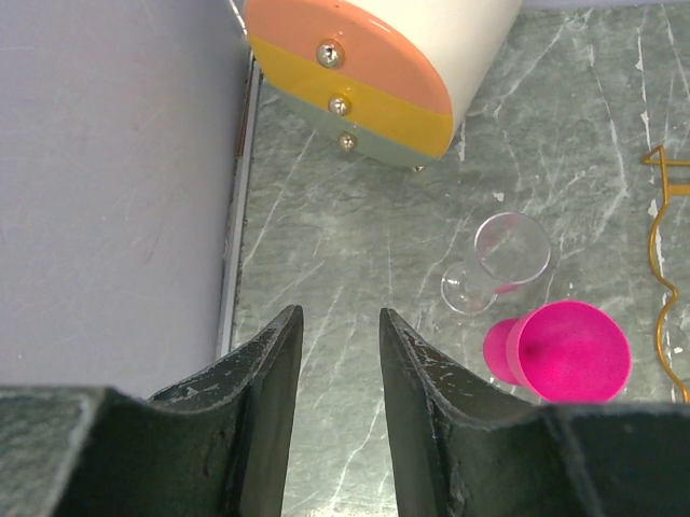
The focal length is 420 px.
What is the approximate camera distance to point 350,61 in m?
0.361

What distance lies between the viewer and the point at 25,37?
27.0 cm

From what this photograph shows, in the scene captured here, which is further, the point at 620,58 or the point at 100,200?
the point at 620,58

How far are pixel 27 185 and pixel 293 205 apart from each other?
0.315 m

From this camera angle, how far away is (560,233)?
1.655 ft

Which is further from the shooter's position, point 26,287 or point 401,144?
point 401,144

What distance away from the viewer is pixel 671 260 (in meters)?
0.482

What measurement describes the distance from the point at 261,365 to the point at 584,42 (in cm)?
64.5

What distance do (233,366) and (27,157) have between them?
0.273 metres

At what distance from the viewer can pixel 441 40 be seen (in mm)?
325

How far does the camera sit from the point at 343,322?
0.516 metres

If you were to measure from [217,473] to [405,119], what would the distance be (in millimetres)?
381

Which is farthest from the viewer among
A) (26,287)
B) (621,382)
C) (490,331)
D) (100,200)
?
(490,331)

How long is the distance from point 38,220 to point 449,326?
0.409m

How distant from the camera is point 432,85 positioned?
338 mm

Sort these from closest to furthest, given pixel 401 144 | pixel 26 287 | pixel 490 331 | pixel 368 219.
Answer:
pixel 26 287 → pixel 401 144 → pixel 490 331 → pixel 368 219

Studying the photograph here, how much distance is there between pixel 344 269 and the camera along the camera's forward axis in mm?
529

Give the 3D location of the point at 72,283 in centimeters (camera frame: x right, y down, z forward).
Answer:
(-20.5, 1.7, 31.6)

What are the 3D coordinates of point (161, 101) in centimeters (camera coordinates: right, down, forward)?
(-18.2, -16.0, 41.9)

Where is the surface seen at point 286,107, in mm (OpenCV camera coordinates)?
(-80, -214, 585)

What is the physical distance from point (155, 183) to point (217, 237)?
14.6 cm

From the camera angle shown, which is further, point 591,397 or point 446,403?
point 591,397

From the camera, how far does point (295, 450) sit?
494 millimetres
